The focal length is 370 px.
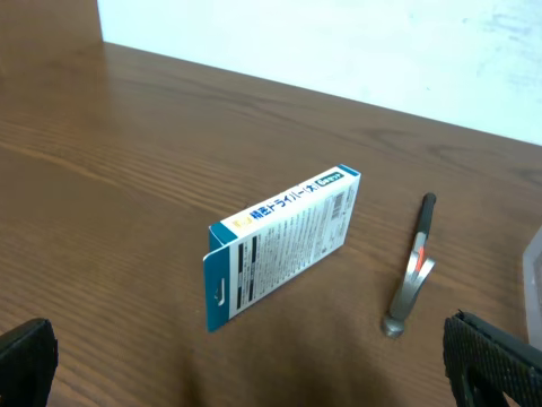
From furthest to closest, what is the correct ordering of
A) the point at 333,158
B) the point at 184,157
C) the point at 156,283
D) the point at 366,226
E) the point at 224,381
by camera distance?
1. the point at 333,158
2. the point at 184,157
3. the point at 366,226
4. the point at 156,283
5. the point at 224,381

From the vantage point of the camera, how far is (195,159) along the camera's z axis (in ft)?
1.38

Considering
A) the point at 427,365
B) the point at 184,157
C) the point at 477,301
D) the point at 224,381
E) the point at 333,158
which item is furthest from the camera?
the point at 333,158

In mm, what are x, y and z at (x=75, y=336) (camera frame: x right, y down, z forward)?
(-134, 91, 245)

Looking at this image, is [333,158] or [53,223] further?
[333,158]

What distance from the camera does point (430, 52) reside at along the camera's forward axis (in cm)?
52.4

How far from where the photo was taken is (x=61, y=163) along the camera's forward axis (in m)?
0.39

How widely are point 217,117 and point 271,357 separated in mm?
349

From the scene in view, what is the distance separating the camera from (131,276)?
28.8 cm

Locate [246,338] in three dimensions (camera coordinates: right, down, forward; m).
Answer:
(-0.017, 0.096, 0.259)

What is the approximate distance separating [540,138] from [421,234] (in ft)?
1.14

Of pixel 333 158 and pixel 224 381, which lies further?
pixel 333 158

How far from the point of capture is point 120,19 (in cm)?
66.1

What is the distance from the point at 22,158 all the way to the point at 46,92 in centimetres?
17.2

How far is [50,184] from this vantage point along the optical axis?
35.9 centimetres

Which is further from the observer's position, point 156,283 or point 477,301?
point 477,301

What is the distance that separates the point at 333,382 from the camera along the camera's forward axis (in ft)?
0.80

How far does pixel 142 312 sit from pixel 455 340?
0.748 ft

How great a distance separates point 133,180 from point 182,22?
14.86 inches

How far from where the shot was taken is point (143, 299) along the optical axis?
27.4 cm

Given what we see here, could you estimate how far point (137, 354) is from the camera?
24.1cm

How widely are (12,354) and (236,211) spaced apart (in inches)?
11.41

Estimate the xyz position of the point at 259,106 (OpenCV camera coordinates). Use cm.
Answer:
(-1.8, -14.3, 54.6)
